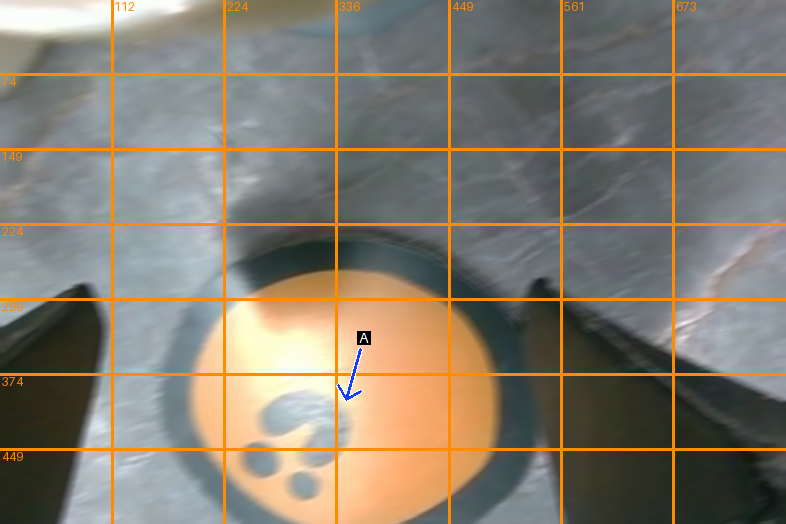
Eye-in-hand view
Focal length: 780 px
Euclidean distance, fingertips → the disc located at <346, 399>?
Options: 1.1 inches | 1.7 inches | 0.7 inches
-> 1.7 inches
